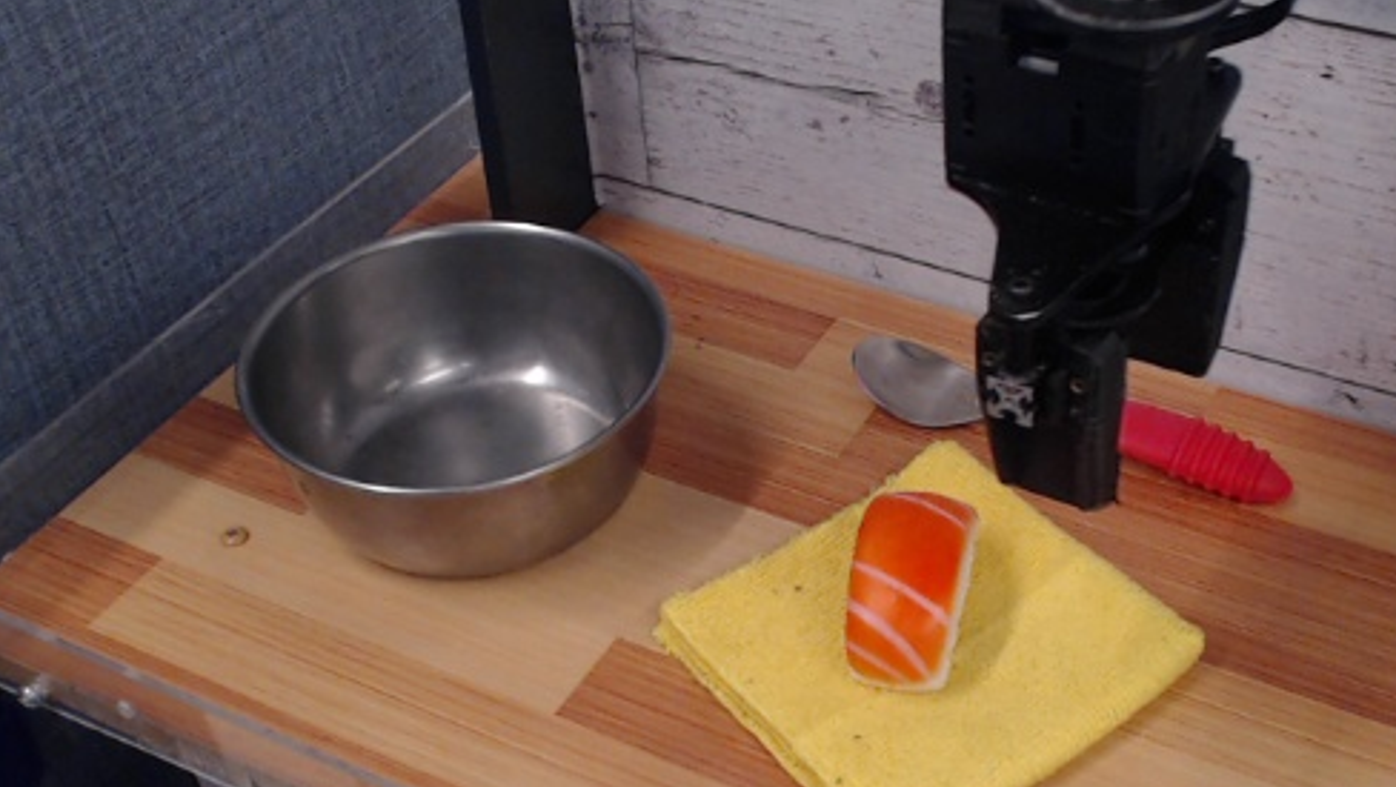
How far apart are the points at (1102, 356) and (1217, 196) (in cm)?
6.6
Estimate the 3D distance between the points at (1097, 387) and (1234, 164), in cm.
7.7
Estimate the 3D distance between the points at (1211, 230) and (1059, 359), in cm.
6.8
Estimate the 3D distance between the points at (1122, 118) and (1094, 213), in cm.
2.2
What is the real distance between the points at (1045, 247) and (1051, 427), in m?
0.044
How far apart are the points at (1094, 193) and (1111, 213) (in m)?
0.005
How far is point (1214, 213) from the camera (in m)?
0.385
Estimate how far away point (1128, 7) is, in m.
0.316
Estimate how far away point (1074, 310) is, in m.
0.345
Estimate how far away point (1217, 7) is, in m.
0.317
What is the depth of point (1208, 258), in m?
0.394
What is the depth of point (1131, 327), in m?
0.418
